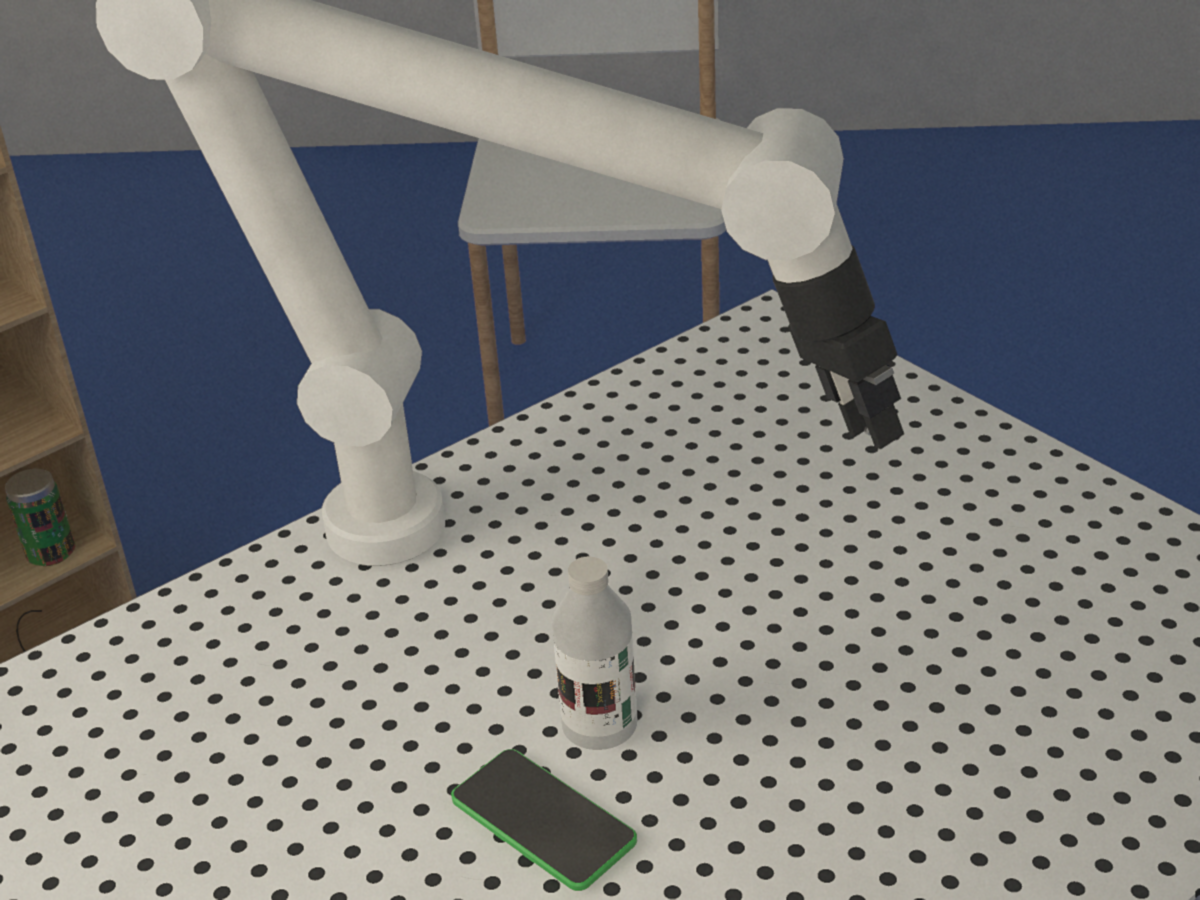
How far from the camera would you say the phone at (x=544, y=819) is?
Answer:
About 4.1 ft.
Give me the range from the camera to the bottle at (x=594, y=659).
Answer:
About 4.1 ft.
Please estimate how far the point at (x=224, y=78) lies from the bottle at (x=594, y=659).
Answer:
About 1.8 ft.
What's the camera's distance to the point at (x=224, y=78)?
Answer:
About 4.2 ft.
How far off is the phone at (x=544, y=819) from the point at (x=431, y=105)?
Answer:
About 1.8 ft.
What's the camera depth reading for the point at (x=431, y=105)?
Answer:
About 4.1 ft.
